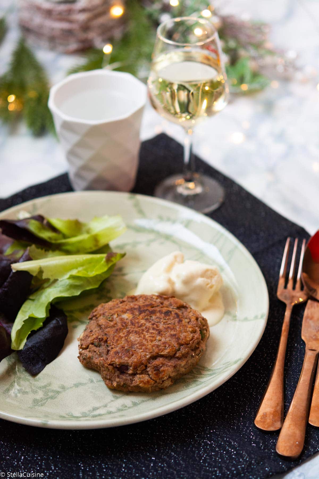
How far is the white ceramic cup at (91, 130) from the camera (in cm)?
88.1
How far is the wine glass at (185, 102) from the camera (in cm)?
83.8
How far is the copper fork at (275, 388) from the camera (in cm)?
73.9
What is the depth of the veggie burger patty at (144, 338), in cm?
72.7
